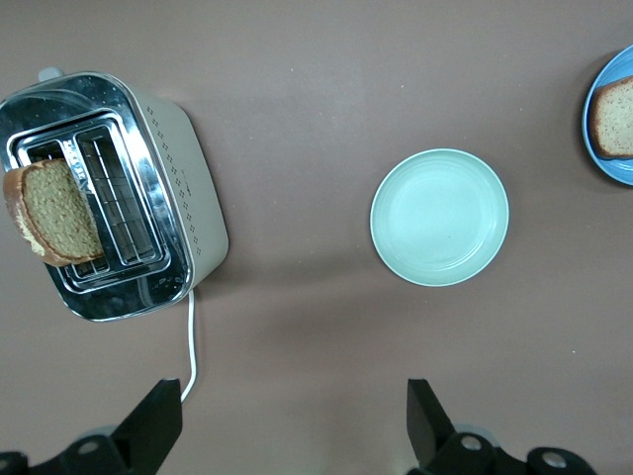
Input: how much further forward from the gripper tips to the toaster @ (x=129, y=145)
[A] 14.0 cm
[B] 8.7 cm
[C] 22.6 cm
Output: [C]
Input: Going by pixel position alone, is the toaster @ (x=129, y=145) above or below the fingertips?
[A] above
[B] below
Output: [A]
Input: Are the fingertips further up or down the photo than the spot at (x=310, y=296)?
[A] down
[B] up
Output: [A]
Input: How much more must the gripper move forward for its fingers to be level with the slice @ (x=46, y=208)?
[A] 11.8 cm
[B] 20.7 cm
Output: [B]
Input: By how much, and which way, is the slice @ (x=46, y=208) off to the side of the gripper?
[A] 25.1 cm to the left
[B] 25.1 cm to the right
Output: [A]
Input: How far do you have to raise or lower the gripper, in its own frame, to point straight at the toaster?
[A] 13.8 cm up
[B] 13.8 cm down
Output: [A]
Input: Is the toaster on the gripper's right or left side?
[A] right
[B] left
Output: [B]
